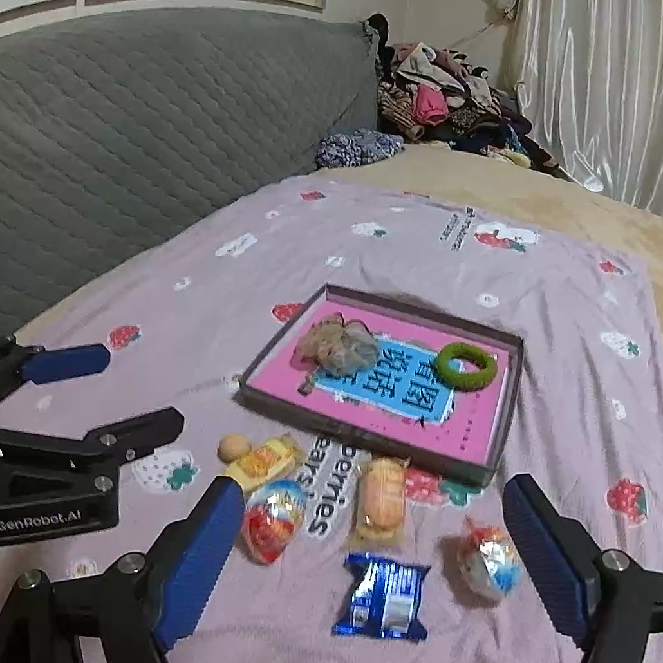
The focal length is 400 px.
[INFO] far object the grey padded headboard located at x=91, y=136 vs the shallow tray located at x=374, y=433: grey padded headboard
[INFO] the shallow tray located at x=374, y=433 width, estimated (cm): 31.3
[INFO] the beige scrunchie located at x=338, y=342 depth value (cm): 47.6
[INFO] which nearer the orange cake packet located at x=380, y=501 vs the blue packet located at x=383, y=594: blue packet
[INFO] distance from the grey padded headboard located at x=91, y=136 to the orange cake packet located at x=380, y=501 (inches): 33.0
